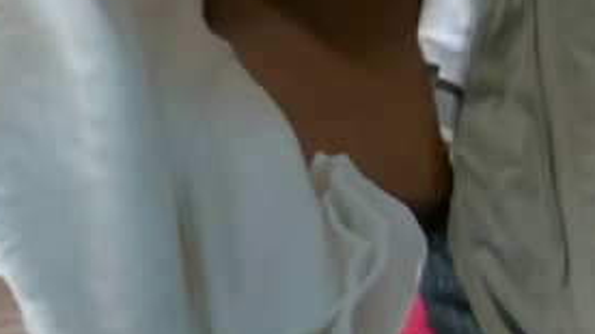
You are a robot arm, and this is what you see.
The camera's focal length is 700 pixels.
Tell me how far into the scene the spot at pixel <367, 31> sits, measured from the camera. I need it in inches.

15.2 inches

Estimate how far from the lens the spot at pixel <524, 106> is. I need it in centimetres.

35.3 centimetres

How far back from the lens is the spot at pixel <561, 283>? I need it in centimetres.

36.3 centimetres

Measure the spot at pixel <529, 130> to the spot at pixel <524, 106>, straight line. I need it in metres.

0.012 metres

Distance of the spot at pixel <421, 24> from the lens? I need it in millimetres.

384 millimetres

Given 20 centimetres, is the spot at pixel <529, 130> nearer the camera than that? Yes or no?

no

